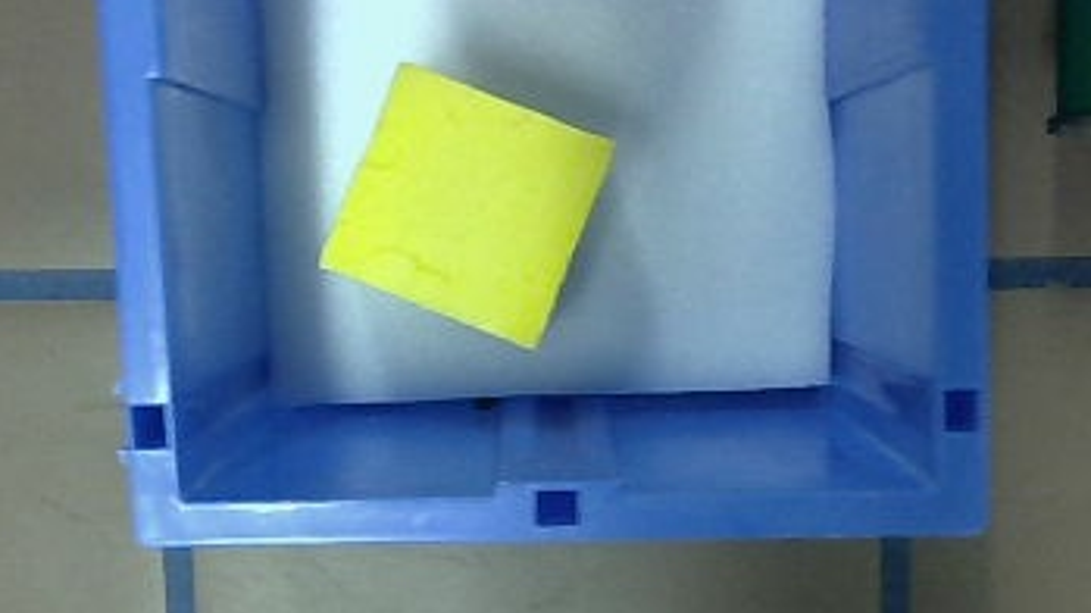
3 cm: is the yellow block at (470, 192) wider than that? yep
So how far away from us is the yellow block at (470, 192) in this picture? around 37.2 cm
